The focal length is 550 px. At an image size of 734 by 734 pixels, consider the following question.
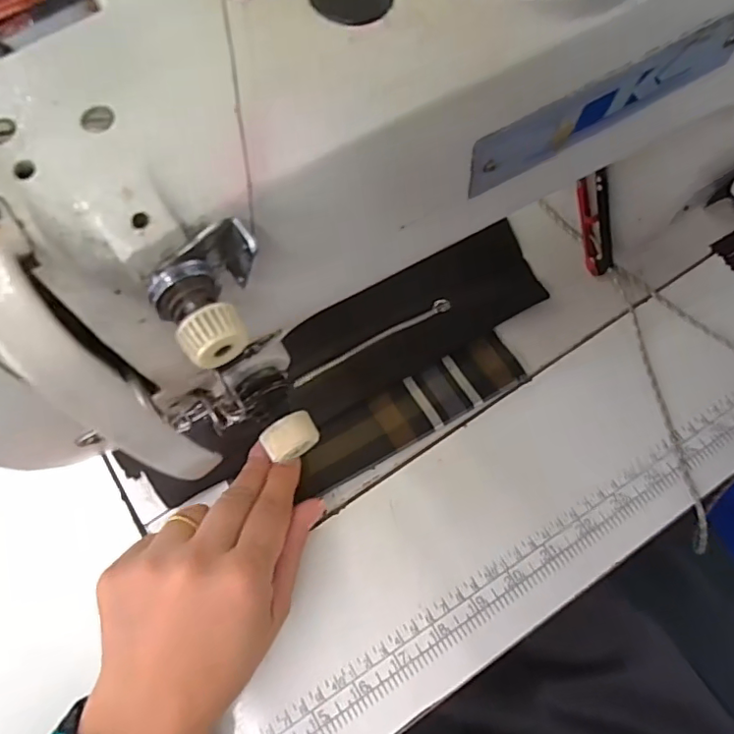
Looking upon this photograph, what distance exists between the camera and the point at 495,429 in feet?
1.071

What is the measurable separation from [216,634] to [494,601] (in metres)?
0.150

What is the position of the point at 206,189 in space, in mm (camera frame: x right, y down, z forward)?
(-38, -42, 131)

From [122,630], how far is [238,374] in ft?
0.448

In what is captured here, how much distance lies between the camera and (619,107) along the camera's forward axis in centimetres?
17.7

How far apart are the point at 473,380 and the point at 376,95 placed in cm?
22.1

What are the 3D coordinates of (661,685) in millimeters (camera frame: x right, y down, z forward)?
(236, 255, 439)

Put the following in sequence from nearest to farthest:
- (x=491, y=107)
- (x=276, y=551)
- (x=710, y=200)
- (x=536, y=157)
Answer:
(x=491, y=107) → (x=536, y=157) → (x=276, y=551) → (x=710, y=200)

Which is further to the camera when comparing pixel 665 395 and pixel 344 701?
pixel 665 395

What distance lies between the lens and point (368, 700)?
0.944 feet

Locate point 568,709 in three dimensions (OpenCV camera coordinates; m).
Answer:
(0.152, 0.258, 0.413)

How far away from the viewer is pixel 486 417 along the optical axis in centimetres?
32.8

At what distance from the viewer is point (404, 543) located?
12.30 inches

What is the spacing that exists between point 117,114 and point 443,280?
0.243 m

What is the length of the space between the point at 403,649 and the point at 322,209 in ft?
0.807

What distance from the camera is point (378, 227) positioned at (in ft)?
0.547

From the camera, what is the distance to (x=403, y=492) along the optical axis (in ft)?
1.050

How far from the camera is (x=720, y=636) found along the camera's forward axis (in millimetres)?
1004

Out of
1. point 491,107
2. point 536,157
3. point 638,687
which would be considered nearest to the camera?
point 491,107

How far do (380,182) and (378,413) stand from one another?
20.1 cm

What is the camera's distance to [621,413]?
33.2 cm

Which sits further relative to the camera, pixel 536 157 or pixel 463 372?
pixel 463 372

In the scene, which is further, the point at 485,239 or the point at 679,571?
the point at 679,571
